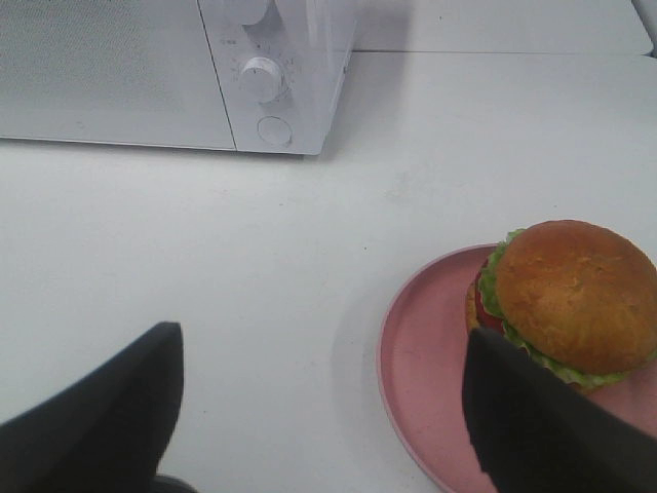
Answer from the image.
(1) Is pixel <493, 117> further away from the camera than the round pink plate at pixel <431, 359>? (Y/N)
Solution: Y
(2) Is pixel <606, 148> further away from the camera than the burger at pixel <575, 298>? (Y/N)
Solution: Y
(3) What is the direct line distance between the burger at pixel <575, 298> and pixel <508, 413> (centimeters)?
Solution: 22.7 cm
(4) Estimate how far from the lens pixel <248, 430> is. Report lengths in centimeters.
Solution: 35.7 cm
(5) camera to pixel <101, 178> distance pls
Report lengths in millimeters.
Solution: 558 mm
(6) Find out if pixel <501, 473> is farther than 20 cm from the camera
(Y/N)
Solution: N
